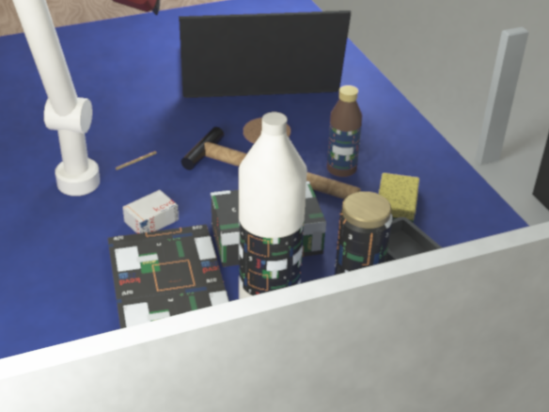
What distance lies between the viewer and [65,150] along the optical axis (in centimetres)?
140.5

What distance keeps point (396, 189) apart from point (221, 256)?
12.79 inches

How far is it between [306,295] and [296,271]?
1.435ft

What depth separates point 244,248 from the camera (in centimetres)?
117.3

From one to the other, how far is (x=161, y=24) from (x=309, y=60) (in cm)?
45.2

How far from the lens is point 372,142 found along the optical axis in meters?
1.590

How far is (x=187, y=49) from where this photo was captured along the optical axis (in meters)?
1.597

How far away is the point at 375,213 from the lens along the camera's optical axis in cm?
119.9

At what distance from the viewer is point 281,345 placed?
0.784 metres

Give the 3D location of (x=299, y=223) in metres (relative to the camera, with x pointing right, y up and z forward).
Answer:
(0.033, -0.023, 1.147)

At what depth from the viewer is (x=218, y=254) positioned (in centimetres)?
134.0

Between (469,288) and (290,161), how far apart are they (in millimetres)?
332

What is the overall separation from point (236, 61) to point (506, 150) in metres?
1.482

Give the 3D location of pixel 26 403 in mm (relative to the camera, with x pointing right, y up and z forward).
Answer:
(-205, -163, 707)

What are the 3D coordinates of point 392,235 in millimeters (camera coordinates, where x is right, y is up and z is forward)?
(187, -47, 1381)

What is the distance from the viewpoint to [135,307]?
1.229m

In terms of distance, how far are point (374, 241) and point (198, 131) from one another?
20.59 inches

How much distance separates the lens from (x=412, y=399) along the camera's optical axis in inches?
36.07
